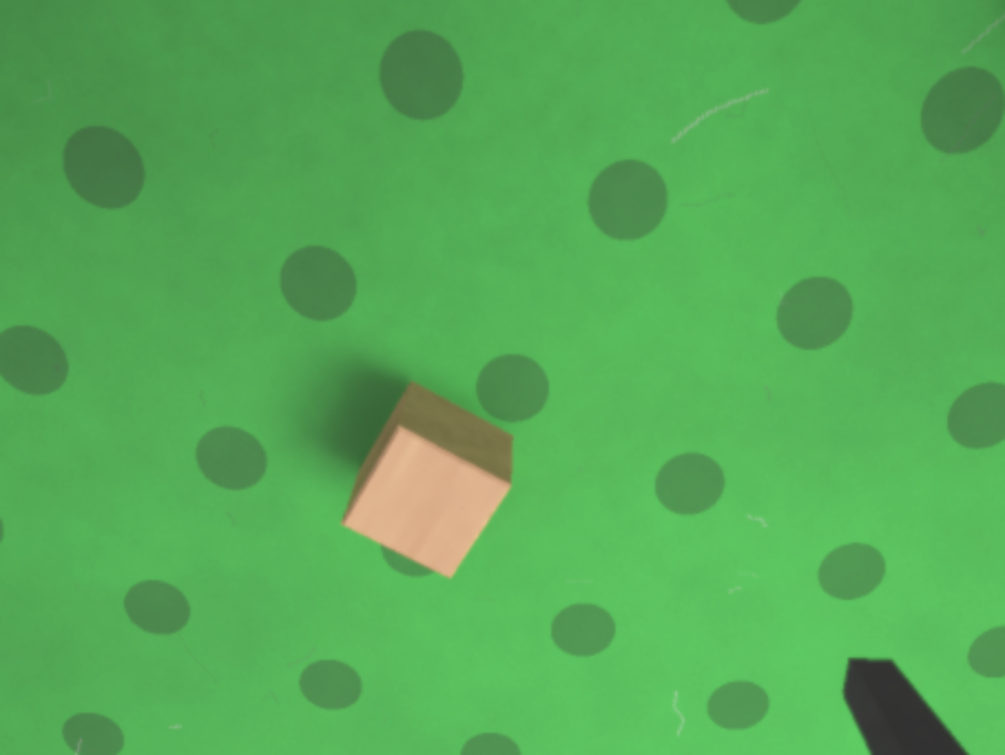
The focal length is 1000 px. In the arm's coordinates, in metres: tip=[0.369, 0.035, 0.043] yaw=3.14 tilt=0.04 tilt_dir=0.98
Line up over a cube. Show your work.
Cube: pixel (430, 481)
Spot straight below the gripper: (463, 379)
Offset right in the picture ~ -0.005 m
Offset up in the picture ~ -0.011 m
Picture right, in the arm's axes = (cos(yaw), sin(yaw)) = (cos(3.14), sin(3.14)) = (-1.000, 0.002)
Picture up, in the arm's axes = (-sin(yaw), cos(yaw)) = (-0.002, -1.000)
Move = offset right * picture right + offset up * picture up = -0.005 * (-1.000, 0.002) + (-0.011) * (-0.002, -1.000) = (0.005, 0.011) m
Target = tip + move = (0.369, 0.035) + (0.005, 0.011) = (0.374, 0.046) m
Distance to move = sqrt(0.005**2 + 0.011**2) = 0.012 m
Already lined up (within 0.02 m)? 0.012 < 0.02, so yes
